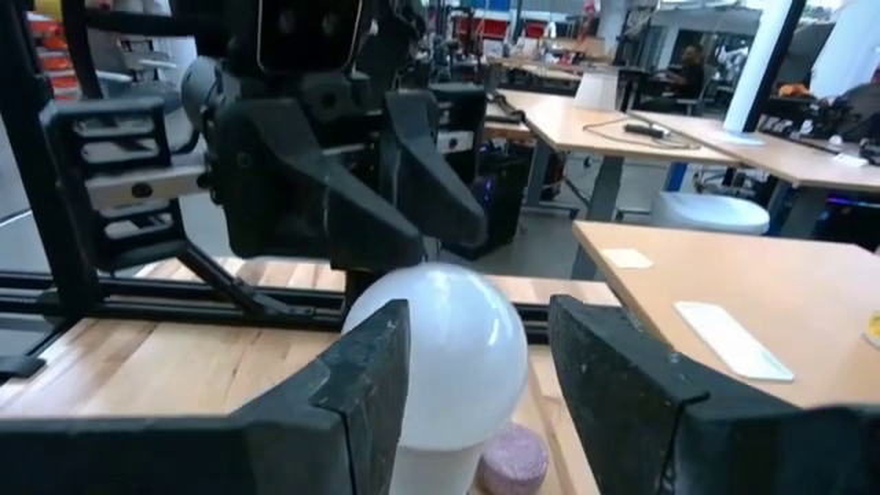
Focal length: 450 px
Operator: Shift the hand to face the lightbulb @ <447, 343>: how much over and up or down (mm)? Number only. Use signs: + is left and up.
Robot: [9, -13]
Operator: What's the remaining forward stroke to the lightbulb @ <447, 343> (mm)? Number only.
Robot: 11
